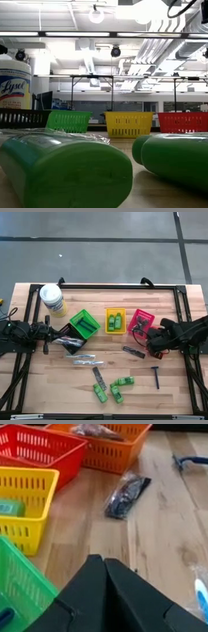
1. How much more distant than the surface at (142, 514) is the surface at (149, 444)? Use a full sentence.
Along the viewing axis, the surface at (149, 444) lies beyond the surface at (142, 514) by 24.9 cm.
2. How much more distant than the surface at (81, 600) is the surface at (55, 462)? Use a full sentence.
Along the viewing axis, the surface at (55, 462) lies beyond the surface at (81, 600) by 45.6 cm.
3. How much more distant than the surface at (138, 631) is the surface at (185, 426)? Use a full sentence.
Along the viewing axis, the surface at (185, 426) lies beyond the surface at (138, 631) by 79.6 cm.
4. What's the camera depth reading for the surface at (36, 628)? Use a full sentence.
The surface at (36, 628) lies at roughly 6.3 cm from the camera.
